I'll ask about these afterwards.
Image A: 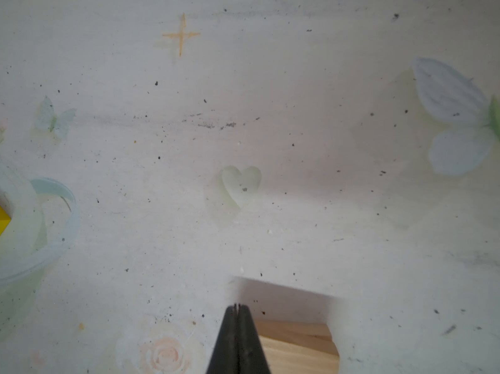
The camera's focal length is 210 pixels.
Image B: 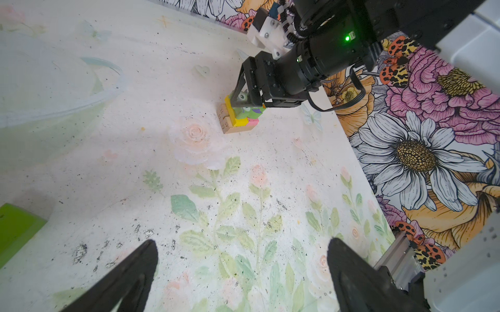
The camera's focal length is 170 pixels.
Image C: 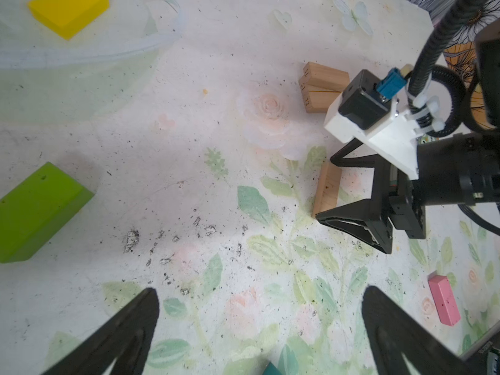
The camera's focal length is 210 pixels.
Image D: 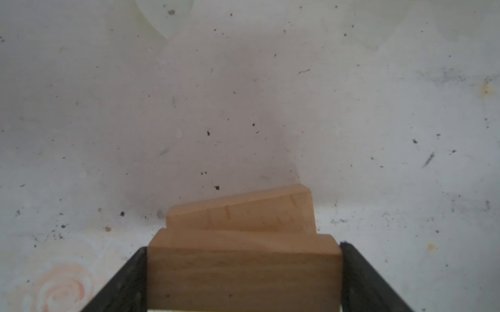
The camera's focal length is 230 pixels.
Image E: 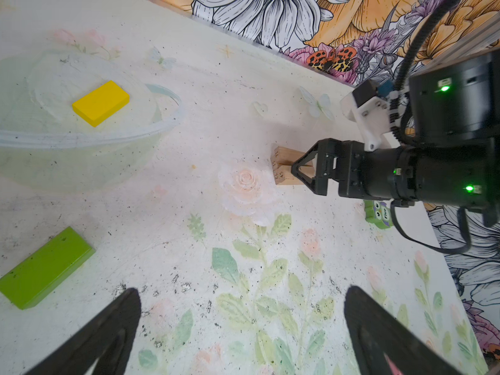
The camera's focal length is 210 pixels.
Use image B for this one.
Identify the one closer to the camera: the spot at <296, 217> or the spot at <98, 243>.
spot at <98, 243>
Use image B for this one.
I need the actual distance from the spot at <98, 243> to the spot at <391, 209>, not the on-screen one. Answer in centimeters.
81.9
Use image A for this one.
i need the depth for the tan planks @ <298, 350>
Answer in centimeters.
13.6
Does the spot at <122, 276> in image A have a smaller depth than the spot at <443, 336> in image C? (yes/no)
Yes
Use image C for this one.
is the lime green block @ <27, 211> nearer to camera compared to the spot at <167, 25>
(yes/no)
Yes
